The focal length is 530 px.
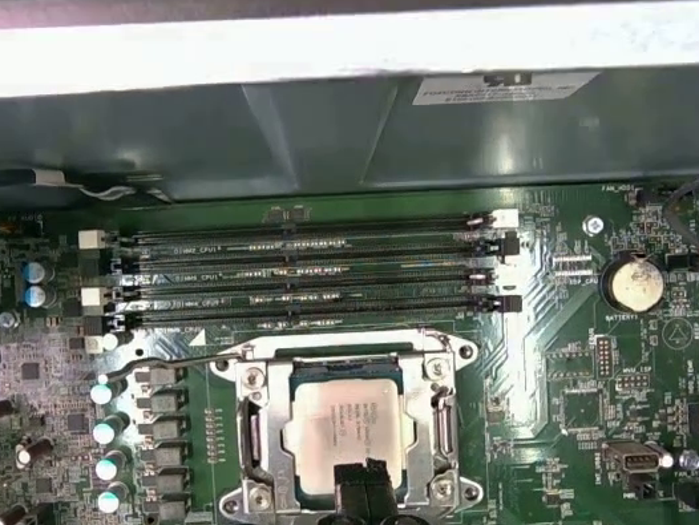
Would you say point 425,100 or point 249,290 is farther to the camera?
point 249,290

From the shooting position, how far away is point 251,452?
7.83 inches

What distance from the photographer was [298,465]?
195mm

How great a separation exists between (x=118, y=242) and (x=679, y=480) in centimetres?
23.6

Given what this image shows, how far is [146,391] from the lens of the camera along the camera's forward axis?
199mm

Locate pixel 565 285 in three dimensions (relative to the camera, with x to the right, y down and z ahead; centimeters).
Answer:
(8.4, 0.9, 20.8)

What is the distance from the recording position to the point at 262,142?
0.13m

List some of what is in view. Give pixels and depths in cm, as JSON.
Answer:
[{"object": "cpu", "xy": [340, 421], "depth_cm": 19.5}, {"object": "green board", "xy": [573, 395], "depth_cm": 20.8}, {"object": "socket", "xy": [251, 435], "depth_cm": 19.8}]

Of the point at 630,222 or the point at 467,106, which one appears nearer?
the point at 467,106

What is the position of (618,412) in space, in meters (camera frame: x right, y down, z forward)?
(0.106, 0.059, 0.209)

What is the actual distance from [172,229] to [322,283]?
6.1cm

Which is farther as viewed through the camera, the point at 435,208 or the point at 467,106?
the point at 435,208

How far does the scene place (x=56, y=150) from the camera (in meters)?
0.13

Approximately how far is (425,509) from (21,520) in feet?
0.50

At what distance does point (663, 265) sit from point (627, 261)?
0.02 m

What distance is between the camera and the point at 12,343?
19.8 cm

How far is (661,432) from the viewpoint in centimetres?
20.9

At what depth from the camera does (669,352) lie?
21.0 cm
